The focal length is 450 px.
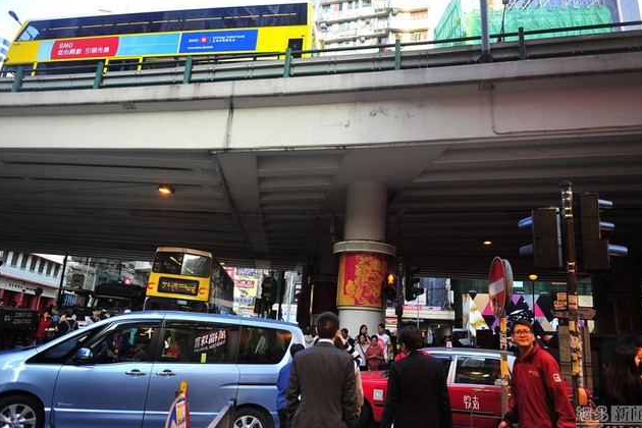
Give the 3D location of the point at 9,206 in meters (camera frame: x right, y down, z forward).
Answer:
(-12.72, -0.31, 18.50)

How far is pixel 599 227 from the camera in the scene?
5099mm

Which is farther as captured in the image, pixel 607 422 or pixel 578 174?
pixel 578 174

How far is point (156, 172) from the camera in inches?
527

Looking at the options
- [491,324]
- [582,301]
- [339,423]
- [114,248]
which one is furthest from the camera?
[582,301]

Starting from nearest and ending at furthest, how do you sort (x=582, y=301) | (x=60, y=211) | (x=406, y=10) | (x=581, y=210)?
(x=581, y=210)
(x=60, y=211)
(x=582, y=301)
(x=406, y=10)

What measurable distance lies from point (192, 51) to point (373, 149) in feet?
26.4

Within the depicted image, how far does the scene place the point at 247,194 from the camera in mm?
14325

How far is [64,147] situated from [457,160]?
32.4 feet

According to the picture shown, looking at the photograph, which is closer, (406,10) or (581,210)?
(581,210)

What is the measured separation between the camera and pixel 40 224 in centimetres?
2220

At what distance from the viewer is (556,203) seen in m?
14.0

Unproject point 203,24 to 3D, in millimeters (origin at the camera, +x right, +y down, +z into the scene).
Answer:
(-4035, -6480, 15494)

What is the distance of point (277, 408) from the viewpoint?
229 inches

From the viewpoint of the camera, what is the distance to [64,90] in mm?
11988

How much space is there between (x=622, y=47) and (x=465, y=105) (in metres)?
3.49

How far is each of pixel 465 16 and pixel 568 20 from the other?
432 centimetres

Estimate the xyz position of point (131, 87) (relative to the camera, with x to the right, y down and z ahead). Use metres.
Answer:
(-4.77, -3.20, 11.41)

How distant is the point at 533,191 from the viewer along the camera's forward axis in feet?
41.7

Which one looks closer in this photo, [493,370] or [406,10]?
[493,370]

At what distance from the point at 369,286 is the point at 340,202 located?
3591 millimetres

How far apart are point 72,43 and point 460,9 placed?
63.9ft

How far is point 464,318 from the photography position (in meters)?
45.6
